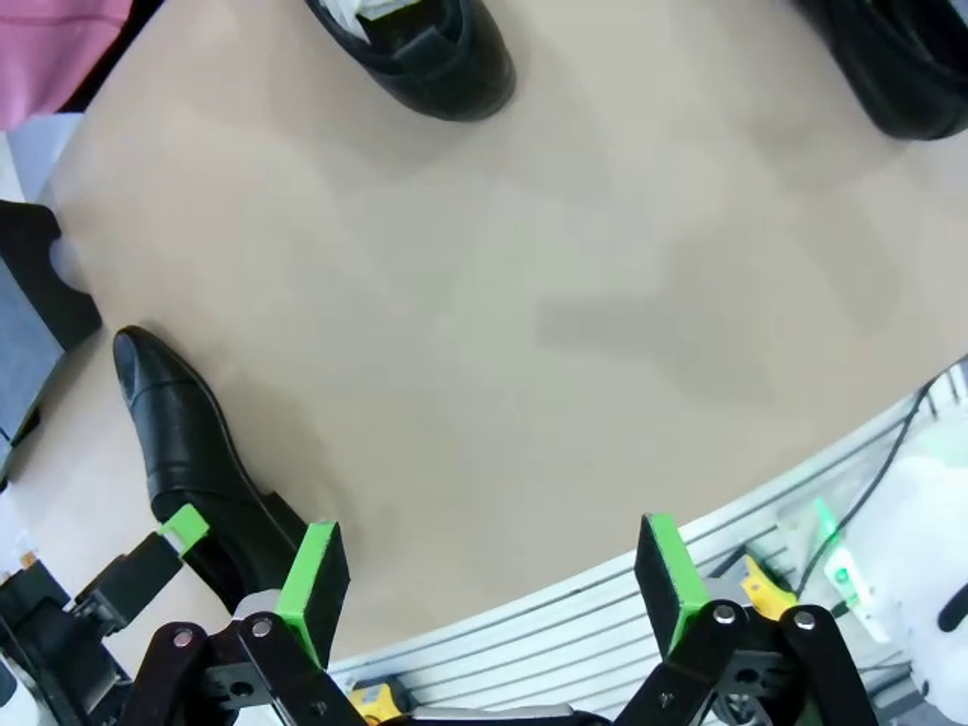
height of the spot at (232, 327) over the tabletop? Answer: 0 mm
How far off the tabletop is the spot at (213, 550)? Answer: 82 mm
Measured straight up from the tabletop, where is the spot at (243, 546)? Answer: 73 mm
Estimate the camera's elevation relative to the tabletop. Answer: 339 mm
